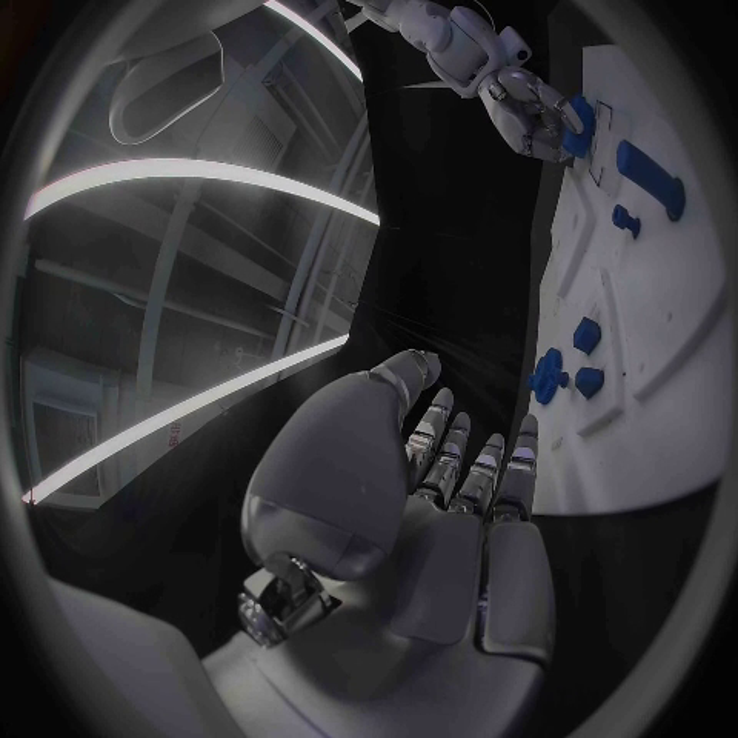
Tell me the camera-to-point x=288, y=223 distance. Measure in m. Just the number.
1.99
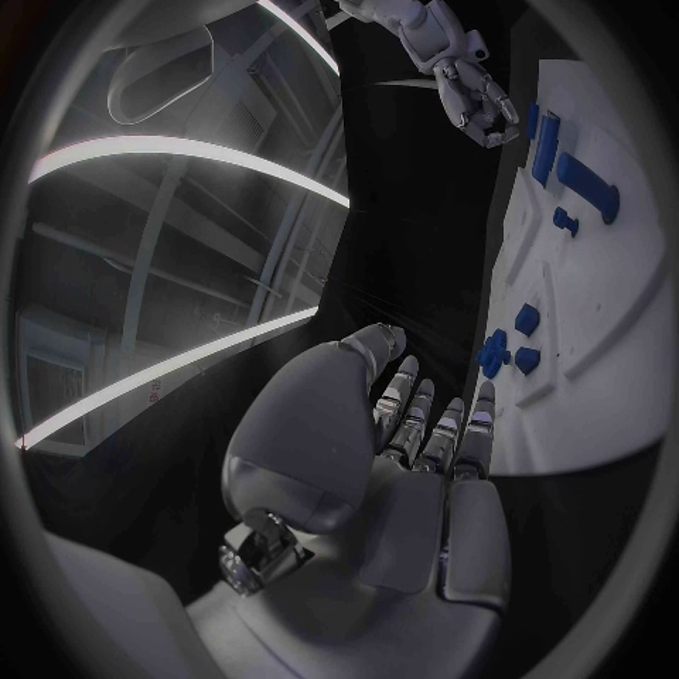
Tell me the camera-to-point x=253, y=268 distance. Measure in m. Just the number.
2.17
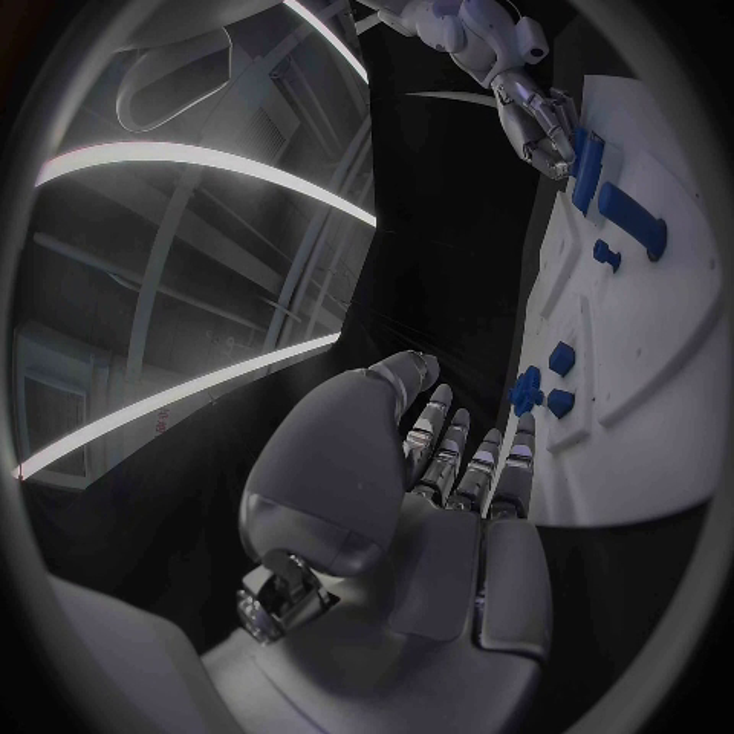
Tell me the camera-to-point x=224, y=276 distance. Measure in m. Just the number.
1.75
